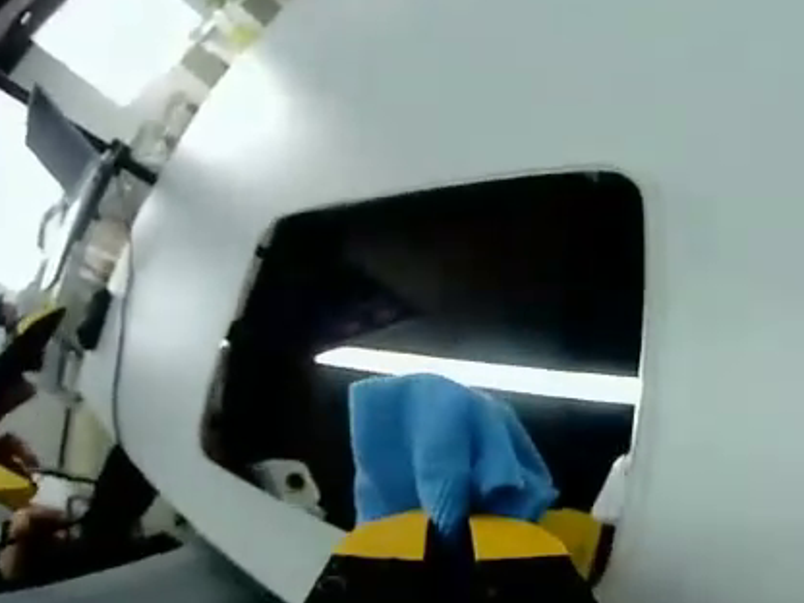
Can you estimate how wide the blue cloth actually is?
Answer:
54 mm
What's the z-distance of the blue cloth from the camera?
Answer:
109 mm
